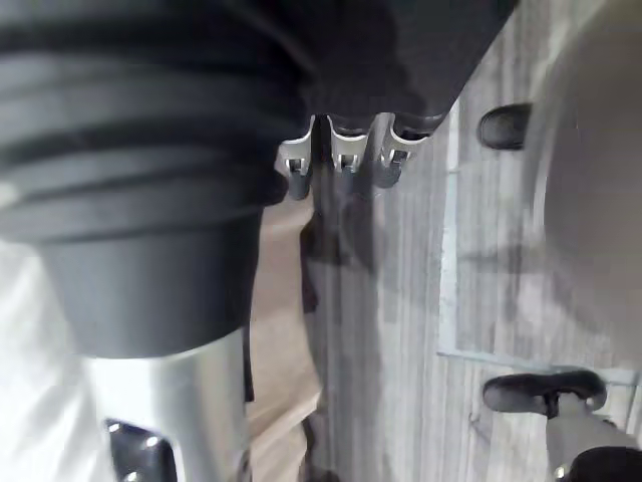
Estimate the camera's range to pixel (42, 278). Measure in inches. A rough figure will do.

About 7 in.

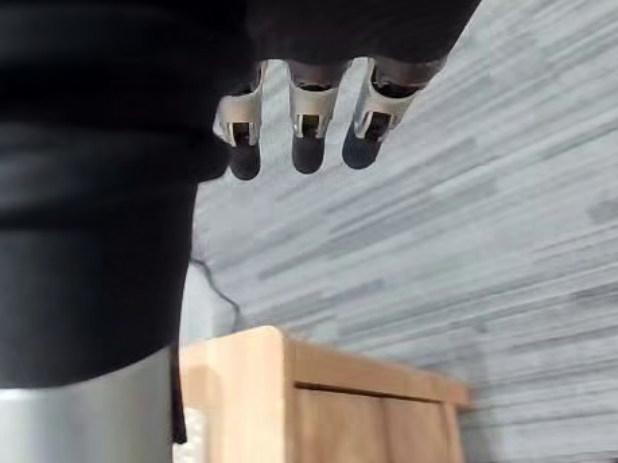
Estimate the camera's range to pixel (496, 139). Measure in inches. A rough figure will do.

About 29 in.

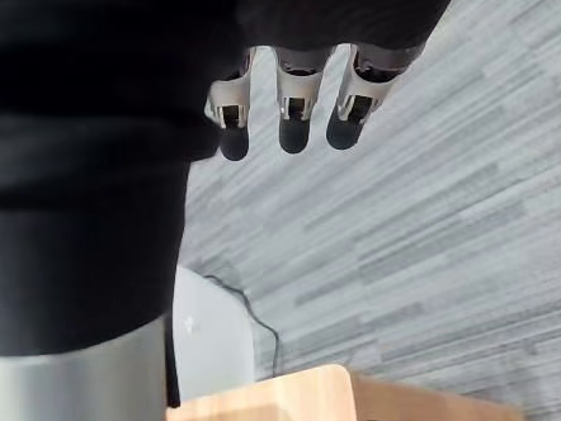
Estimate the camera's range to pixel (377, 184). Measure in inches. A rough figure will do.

About 37 in.

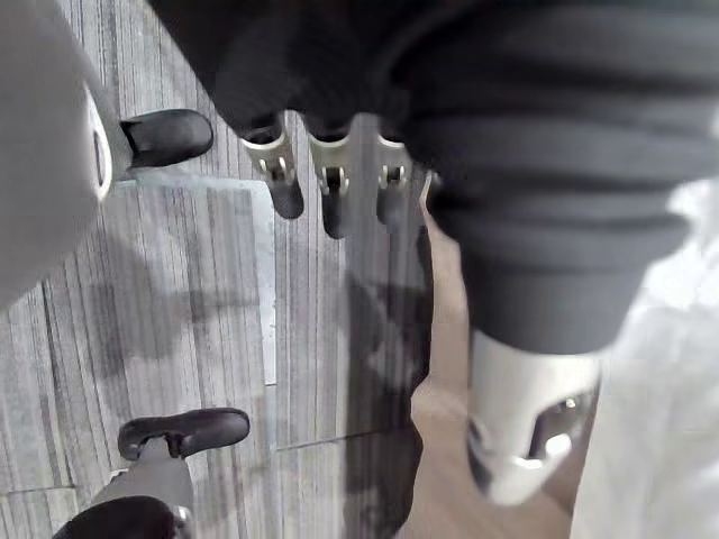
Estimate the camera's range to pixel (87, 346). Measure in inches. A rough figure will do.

About 20 in.

